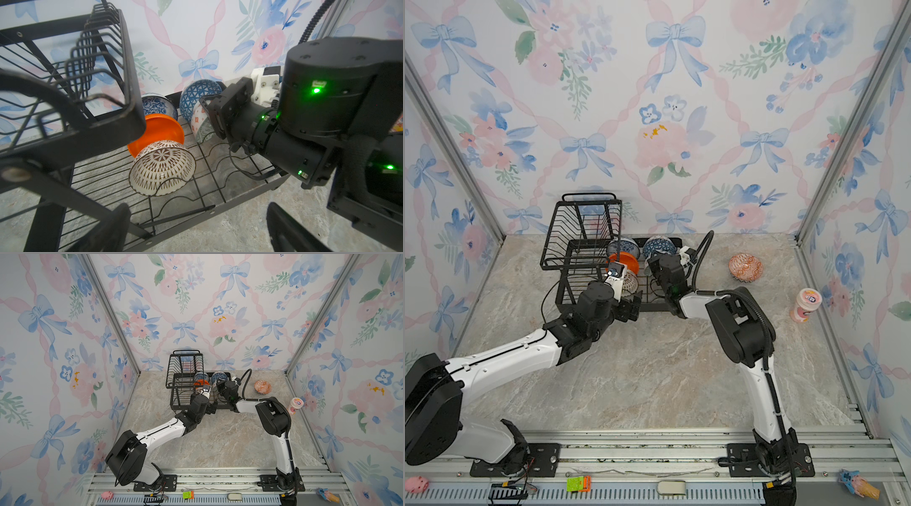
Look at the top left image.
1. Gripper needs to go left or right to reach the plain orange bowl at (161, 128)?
Left, I think.
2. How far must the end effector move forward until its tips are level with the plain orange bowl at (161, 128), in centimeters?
Around 20.9 cm to go.
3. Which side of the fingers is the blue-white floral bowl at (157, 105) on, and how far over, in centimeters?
10.2 cm to the left or so.
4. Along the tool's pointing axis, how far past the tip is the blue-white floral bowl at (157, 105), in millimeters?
I'd say 292 mm.
